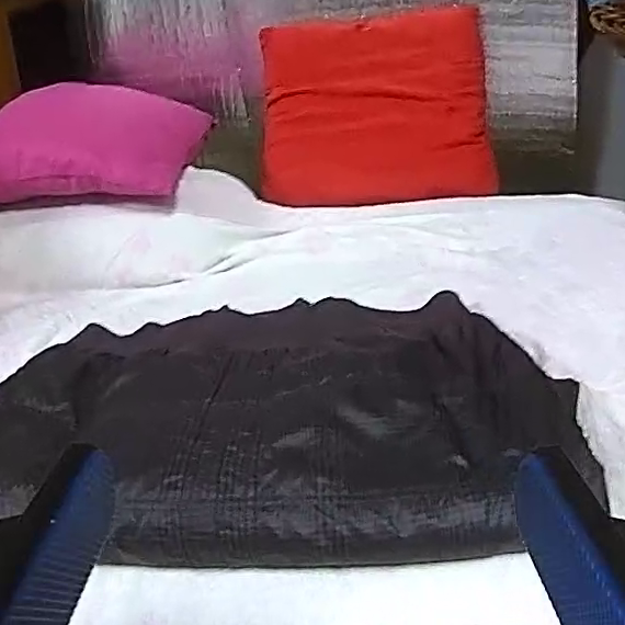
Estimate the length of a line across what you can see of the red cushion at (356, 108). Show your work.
True size ≈ 39.9 cm
Edge pixels: (265, 116), (485, 99)
Size in the image = √((485 − 265)² + (116 − 99)²) = 221 px
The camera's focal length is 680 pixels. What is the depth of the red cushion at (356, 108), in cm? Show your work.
Depth = focal length × true size ÷ size in the image = 680 × 39.9 ÷ 221 = 122.8 cm
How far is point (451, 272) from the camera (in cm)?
84.3
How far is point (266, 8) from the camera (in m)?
1.25
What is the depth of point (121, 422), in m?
0.57
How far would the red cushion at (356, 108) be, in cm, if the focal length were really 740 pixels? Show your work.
Depth = focal length × true size ÷ size in the image = 740 × 39.9 ÷ 221 = 133.6 cm
